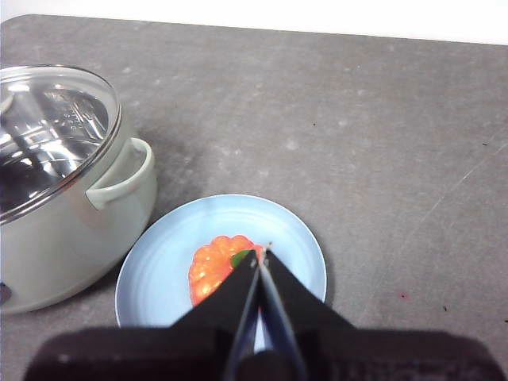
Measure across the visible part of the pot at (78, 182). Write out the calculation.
Physical size ≈ 23.4 cm
Edge pixels: (78, 68), (78, 291)
Size in pixels = 291 - 68 = 223 px
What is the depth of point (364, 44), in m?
0.667
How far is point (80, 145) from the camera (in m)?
0.438
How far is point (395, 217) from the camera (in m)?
0.404
